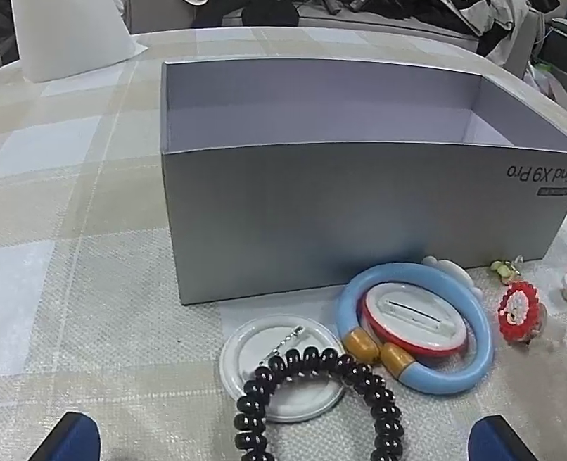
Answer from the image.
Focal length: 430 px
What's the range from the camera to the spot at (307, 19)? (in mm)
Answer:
About 1130 millimetres.
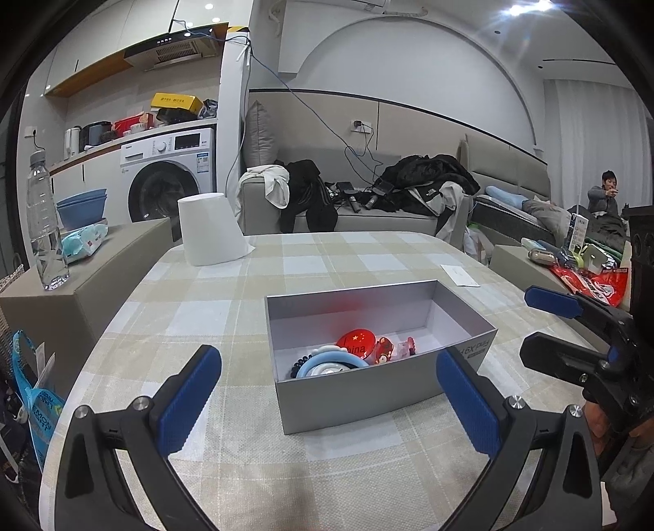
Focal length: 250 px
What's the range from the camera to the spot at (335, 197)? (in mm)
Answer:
About 1350 millimetres.
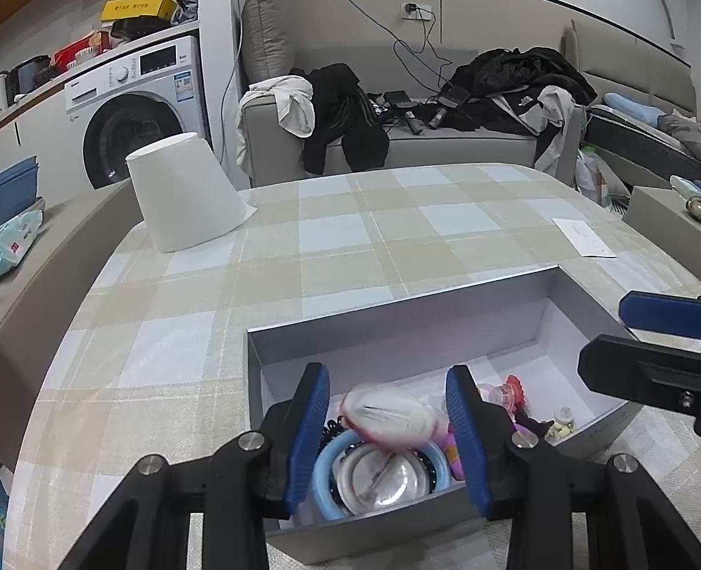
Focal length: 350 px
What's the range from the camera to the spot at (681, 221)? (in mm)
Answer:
About 283 millimetres.
